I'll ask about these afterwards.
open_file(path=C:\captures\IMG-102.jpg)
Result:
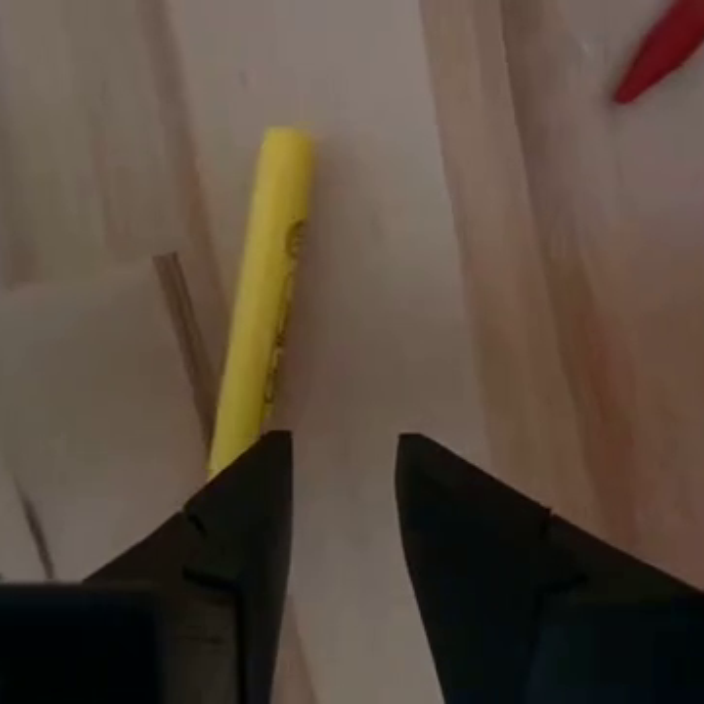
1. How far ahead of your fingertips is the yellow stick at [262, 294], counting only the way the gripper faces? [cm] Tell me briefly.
Around 0.9cm to go.
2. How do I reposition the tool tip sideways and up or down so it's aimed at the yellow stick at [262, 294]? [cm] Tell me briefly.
1.6cm to the left and 2.8cm up to line up with the yellow stick at [262, 294].
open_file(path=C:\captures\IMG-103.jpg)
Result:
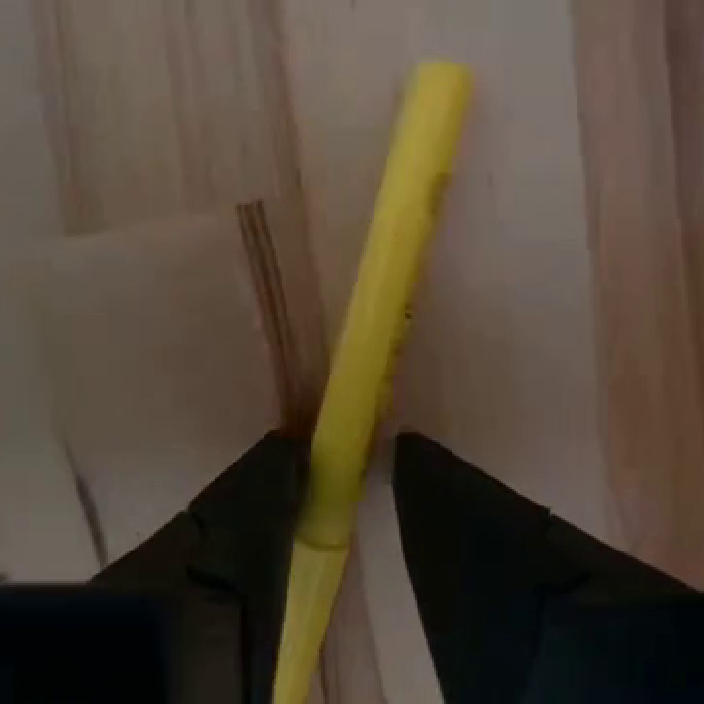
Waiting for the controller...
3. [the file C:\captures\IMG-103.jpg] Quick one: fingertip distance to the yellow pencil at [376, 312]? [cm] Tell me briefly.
My estimate: 3.1cm.
